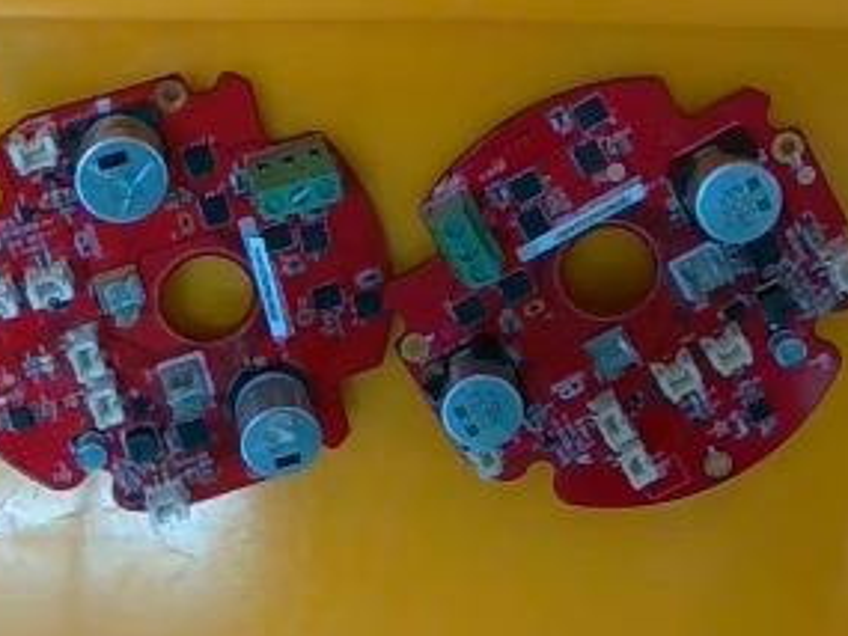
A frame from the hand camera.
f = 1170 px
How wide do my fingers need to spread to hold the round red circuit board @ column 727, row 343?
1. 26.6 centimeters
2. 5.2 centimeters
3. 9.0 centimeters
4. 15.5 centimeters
3
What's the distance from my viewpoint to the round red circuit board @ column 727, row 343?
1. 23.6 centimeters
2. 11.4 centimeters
1
